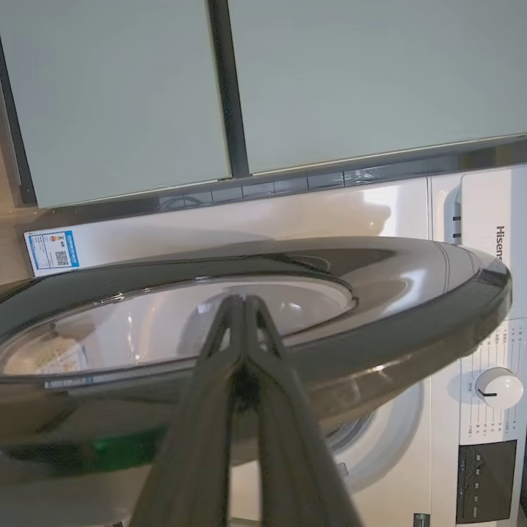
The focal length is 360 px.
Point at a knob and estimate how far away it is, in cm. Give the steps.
Pixel: (498, 386)
Opposite edges: (485, 402), (513, 374)
Span in the image = √((513 − 485)² + (402 − 374)²) = 40 px
Real span ≈ 5.4 cm
Depth = focal length × real span / span in the image = 360 × 5.4 / 40 = 48.6 cm
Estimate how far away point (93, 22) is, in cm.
50.8
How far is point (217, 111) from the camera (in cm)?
48.6
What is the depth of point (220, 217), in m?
0.518
